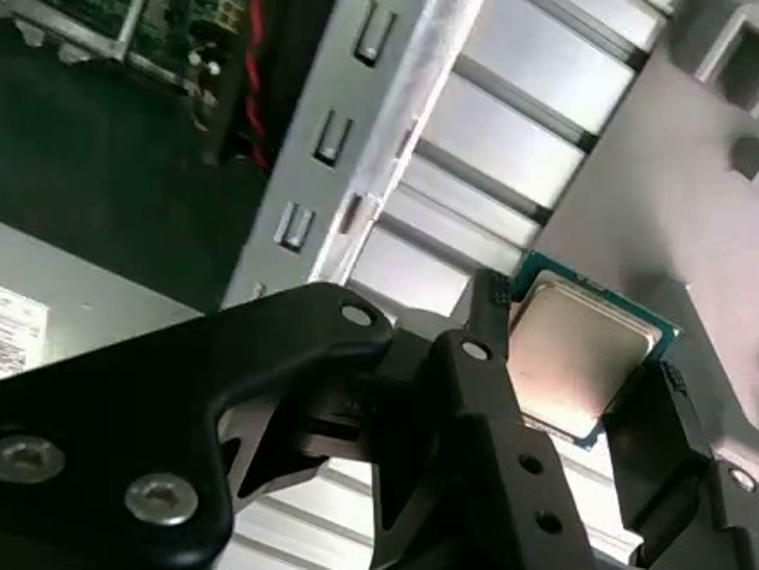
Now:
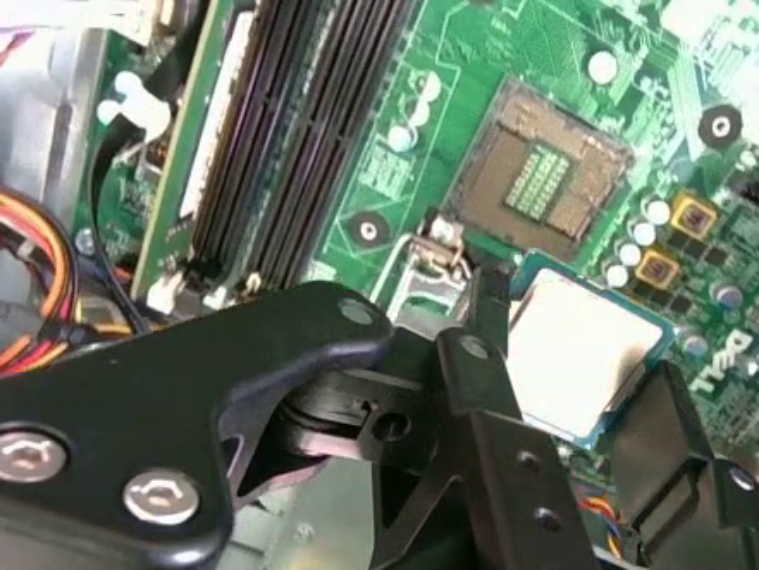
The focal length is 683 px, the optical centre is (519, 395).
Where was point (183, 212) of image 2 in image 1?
out of view
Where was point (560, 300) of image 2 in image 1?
moved
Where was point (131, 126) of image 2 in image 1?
out of view
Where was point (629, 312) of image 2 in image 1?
moved
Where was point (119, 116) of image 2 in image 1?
out of view
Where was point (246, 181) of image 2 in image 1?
out of view
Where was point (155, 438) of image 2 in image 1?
on the gripper
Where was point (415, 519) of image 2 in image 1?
on the gripper
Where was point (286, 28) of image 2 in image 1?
out of view
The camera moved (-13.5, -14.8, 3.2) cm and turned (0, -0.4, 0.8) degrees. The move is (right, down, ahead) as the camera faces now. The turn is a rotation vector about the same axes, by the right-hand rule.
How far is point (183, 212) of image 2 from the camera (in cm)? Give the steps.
Same point in image 1: out of view, so can't triangulate
Depth by eye ≈ 17.8 cm
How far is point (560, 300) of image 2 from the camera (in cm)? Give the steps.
Same point in image 1: it moved, so can't triangulate
Depth by eye ≈ 14.2 cm
